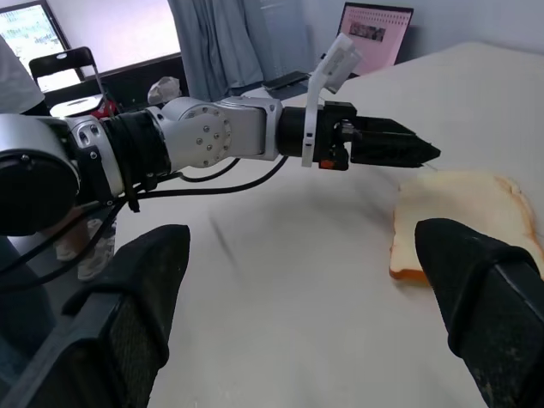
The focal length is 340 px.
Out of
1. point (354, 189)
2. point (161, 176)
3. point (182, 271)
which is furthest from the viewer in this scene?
point (354, 189)

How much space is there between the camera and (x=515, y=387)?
62 millimetres

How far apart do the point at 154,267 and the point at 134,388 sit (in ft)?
0.081

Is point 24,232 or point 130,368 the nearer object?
point 130,368

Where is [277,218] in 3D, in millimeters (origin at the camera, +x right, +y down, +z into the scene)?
(6, 17, 374)

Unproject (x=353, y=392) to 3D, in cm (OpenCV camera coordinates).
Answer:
(5.2, 12.0, 21.2)

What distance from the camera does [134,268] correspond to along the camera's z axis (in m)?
0.070

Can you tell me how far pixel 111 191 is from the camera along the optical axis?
26.2 centimetres

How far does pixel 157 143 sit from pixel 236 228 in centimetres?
13.7

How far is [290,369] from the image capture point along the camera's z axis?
0.760ft

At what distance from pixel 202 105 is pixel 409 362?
25.0 centimetres

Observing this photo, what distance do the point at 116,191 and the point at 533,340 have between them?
0.269m

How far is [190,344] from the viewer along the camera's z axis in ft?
0.882

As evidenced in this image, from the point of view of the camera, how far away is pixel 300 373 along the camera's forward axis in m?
0.228

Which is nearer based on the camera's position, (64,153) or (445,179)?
(64,153)

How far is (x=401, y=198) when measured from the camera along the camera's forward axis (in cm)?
34.0

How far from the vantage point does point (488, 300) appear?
0.068 meters

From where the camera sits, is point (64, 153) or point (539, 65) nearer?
point (64, 153)

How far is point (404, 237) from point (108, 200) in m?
0.250

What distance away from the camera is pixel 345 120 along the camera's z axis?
30.3 cm

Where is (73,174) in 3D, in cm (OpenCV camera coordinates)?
(-13.9, -2.0, 23.3)

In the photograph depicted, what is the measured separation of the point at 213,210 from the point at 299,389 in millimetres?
238

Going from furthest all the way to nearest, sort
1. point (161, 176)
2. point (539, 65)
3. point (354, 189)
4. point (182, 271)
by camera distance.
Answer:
point (539, 65), point (354, 189), point (161, 176), point (182, 271)
